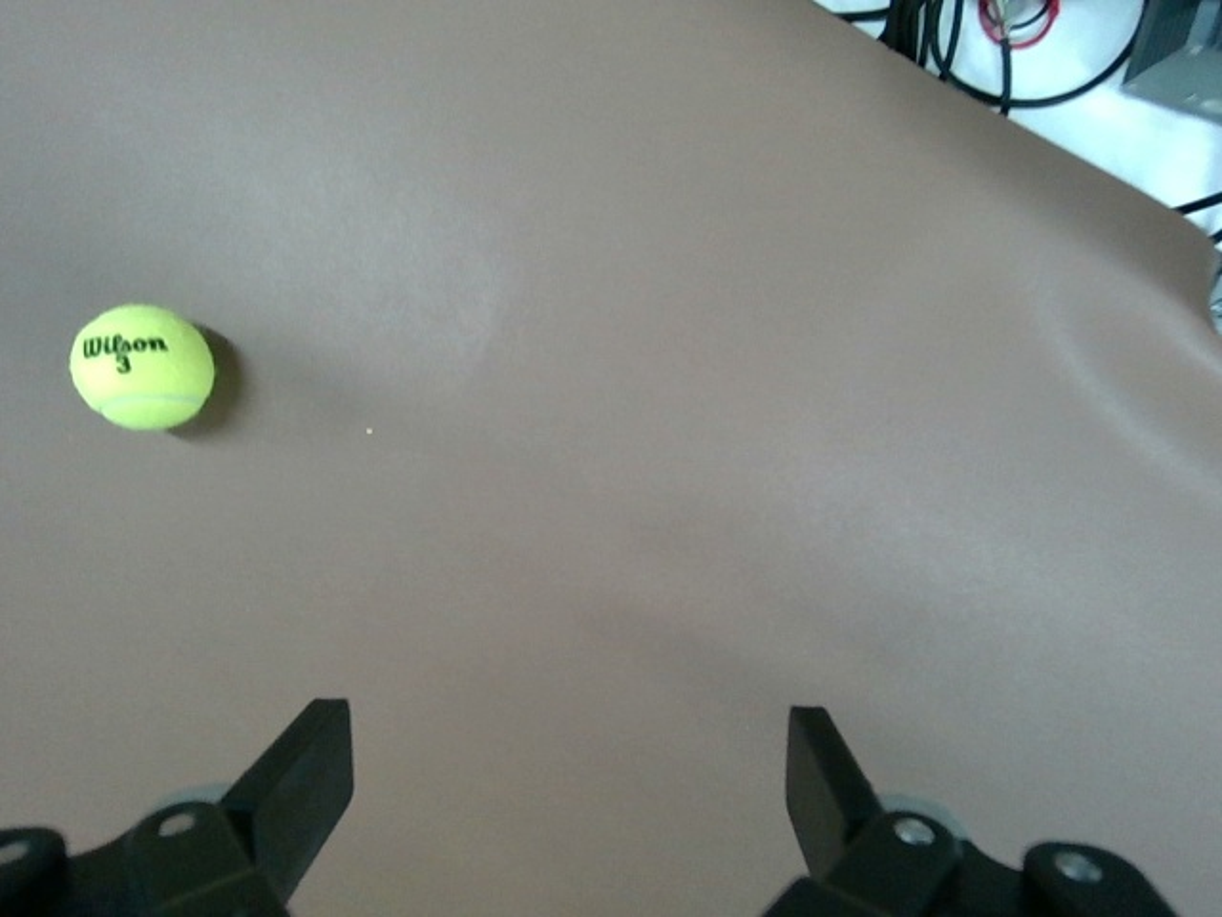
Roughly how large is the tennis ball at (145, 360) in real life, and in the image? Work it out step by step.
True span ≈ 6.9 cm
Opposite edges: (108, 421), (175, 314)
Span in pixels = √((175 − 108)² + (421 − 314)²) = 126 px
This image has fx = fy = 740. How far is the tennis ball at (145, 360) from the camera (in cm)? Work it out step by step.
Depth = focal length × true span ÷ span in pixels = 740 × 6.9 ÷ 126 = 40.5 cm
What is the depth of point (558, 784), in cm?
47.8
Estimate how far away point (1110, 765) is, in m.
0.49
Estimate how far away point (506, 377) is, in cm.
45.5
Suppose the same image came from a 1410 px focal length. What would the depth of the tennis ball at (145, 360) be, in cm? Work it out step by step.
Depth = focal length × true span ÷ span in pixels = 1410 × 6.9 ÷ 126 = 77.2 cm
